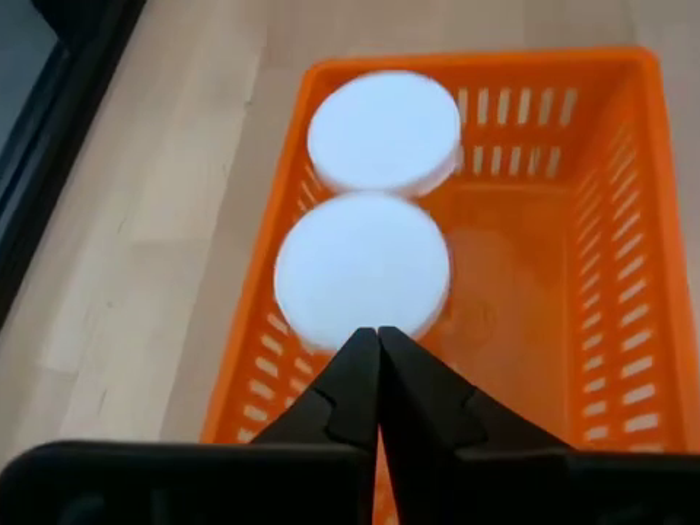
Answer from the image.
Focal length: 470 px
camera to pixel column 556, row 232 distance pls
Measure in cm. Round it.
roughly 19 cm

Distance of pixel column 452, row 57 from the lens? Measure in cm. Round it.
roughly 17 cm

Out of pixel column 317, row 152 and pixel column 67, row 60, which one is the farther away?
pixel column 67, row 60

